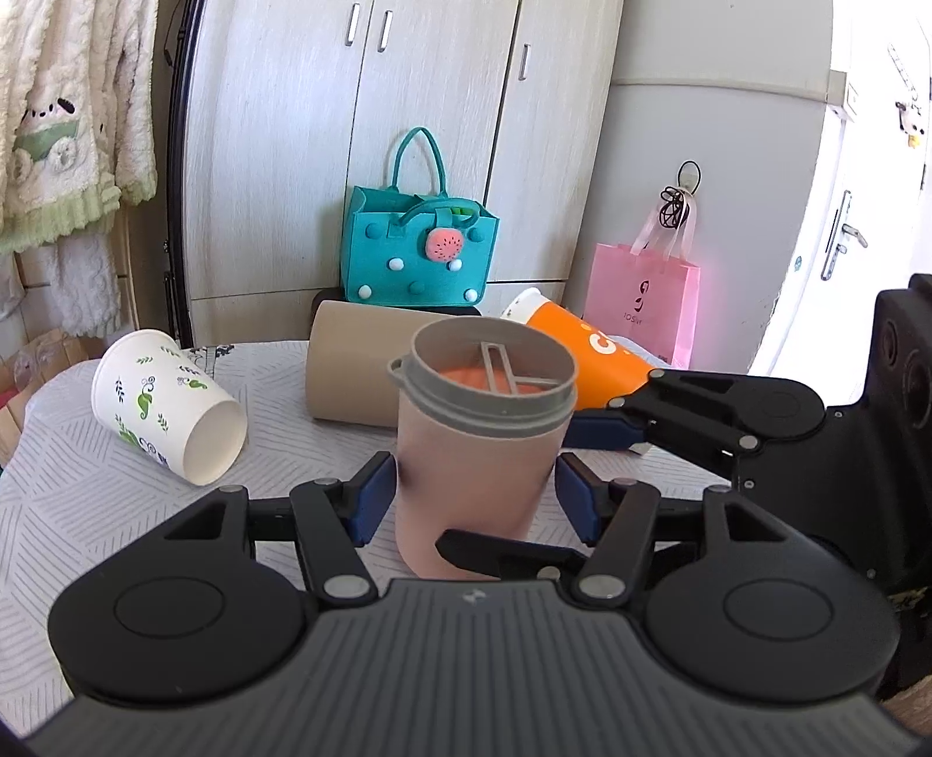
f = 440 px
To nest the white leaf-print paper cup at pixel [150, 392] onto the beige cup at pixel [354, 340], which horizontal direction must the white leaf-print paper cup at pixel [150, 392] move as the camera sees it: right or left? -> right
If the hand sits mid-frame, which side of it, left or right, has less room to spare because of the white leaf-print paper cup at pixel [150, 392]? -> left
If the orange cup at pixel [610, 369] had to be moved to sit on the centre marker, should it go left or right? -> left
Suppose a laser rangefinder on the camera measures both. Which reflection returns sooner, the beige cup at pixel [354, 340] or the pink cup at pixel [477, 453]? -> the pink cup
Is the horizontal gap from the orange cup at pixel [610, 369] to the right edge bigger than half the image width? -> no
